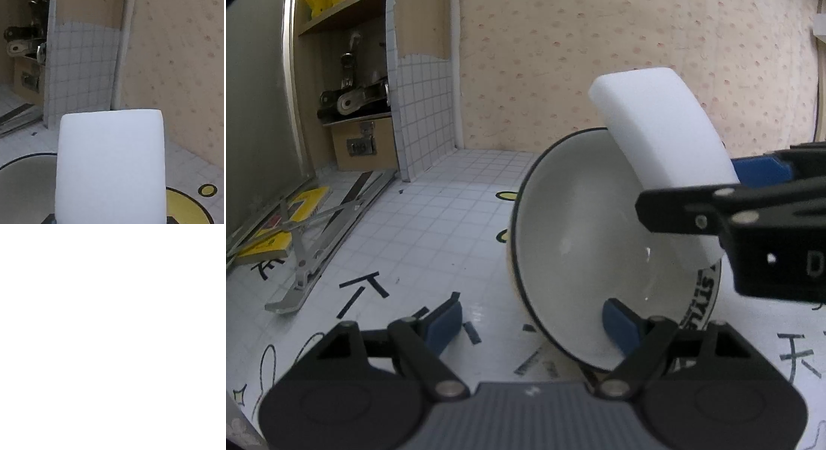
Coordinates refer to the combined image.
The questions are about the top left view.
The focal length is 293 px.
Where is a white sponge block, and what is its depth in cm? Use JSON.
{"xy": [110, 206], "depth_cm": 13.0}
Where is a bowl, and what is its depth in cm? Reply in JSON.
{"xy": [12, 195], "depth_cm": 18.0}
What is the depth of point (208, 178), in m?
0.38
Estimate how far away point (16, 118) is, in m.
0.43
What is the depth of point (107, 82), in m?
0.49
